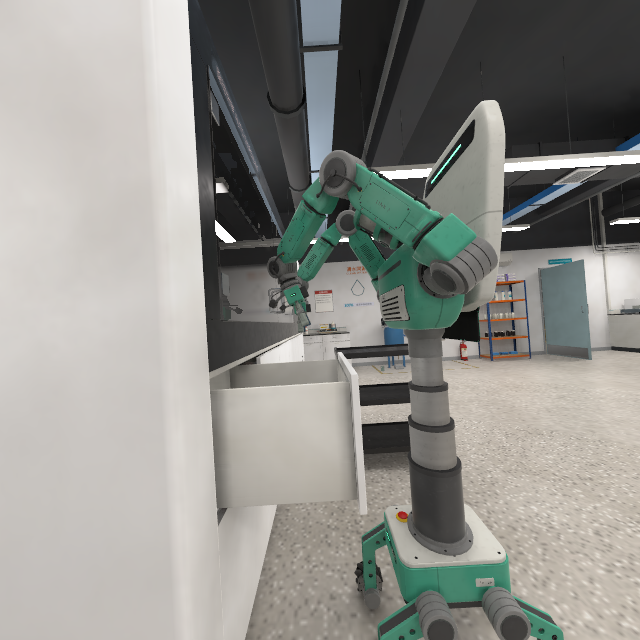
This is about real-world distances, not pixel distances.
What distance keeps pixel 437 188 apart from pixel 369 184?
46.9cm

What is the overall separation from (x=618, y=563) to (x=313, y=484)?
149.9 centimetres

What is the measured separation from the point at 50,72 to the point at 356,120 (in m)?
3.973

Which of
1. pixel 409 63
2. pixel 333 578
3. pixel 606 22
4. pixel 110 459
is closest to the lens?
pixel 110 459

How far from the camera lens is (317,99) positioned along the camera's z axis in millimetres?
2293

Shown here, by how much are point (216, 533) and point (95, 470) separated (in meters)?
0.302

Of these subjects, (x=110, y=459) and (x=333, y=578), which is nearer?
(x=110, y=459)

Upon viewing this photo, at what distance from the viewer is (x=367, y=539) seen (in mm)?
965

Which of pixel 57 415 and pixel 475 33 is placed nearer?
pixel 57 415

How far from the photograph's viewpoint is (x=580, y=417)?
2.503 meters

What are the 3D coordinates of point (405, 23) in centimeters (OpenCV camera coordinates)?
(75.2, -260.8, 220.5)

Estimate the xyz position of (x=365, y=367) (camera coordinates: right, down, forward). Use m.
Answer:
(1.077, 1.124, 5.931)

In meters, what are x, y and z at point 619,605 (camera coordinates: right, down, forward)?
(1.098, 1.047, 0.919)

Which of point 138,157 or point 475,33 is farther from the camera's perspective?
point 475,33

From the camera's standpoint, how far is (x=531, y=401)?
3.028 meters

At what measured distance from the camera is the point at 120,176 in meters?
0.443

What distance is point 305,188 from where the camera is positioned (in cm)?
378.9

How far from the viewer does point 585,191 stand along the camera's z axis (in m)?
5.069

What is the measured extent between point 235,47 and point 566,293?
286.51 inches

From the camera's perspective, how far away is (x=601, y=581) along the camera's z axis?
100.3 cm

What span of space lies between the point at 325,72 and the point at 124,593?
3.000 metres

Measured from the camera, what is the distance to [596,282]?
20.182 feet

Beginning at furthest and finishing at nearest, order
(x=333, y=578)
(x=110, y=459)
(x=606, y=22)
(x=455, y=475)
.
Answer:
(x=606, y=22)
(x=333, y=578)
(x=455, y=475)
(x=110, y=459)
